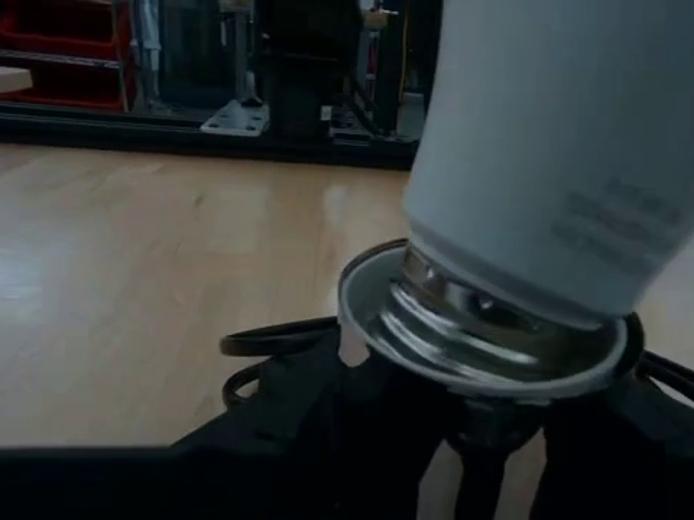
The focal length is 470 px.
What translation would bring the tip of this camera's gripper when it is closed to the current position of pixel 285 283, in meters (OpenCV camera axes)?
(-0.057, -0.006, 0.178)

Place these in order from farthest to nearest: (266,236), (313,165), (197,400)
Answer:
(313,165) → (266,236) → (197,400)

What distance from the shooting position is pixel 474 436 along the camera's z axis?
0.08 m

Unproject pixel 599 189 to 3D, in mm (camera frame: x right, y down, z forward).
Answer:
(33, -9, 58)

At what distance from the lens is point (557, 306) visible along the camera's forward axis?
66mm

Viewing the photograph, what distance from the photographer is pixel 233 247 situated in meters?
0.33

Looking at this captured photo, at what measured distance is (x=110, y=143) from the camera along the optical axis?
0.50m

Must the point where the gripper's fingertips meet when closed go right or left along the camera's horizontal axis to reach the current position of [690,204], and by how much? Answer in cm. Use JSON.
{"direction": "right", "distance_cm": 2.7}

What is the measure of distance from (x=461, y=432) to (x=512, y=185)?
0.04 metres

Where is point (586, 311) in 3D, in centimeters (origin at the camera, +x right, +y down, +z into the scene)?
(3.6, 0.8, 6.7)

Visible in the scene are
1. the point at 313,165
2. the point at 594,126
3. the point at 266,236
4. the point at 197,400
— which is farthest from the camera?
the point at 313,165

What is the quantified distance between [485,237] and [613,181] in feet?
0.06

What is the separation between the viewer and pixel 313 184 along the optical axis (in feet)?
1.45

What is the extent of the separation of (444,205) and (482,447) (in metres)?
0.04

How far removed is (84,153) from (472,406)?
51.5 centimetres

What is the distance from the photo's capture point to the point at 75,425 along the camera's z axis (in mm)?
185

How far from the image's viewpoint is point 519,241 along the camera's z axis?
0.06m

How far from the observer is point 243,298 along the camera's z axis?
0.27m

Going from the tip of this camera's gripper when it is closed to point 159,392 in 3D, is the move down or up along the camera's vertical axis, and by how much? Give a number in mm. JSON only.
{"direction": "down", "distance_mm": 35}

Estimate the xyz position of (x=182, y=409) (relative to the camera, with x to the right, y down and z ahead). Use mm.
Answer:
(-66, 60, 195)

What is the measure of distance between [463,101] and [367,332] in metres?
0.04

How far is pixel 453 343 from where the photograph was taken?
72 millimetres

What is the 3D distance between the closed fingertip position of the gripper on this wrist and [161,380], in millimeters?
148

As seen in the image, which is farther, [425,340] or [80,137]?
[80,137]

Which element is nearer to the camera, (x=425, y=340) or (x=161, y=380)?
(x=425, y=340)

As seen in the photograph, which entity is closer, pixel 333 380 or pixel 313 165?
pixel 333 380

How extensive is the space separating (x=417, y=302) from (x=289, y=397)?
0.02m
